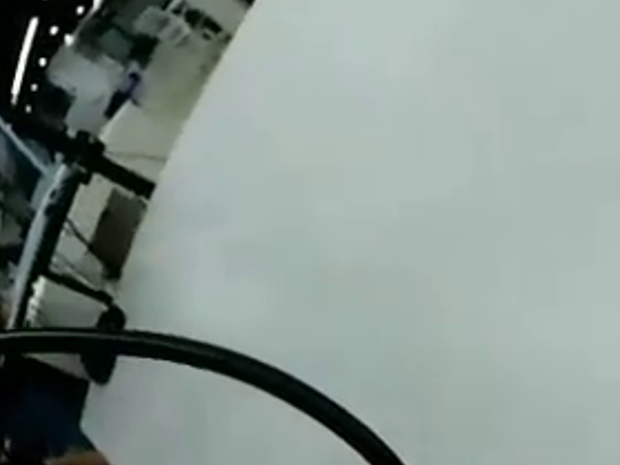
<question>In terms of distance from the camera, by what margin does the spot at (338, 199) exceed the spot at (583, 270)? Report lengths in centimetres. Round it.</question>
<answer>15 cm.</answer>
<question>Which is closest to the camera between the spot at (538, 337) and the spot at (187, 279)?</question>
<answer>The spot at (538, 337).</answer>
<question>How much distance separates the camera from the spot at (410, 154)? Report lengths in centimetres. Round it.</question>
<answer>27 cm.</answer>
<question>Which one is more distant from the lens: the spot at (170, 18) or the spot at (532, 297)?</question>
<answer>The spot at (170, 18).</answer>
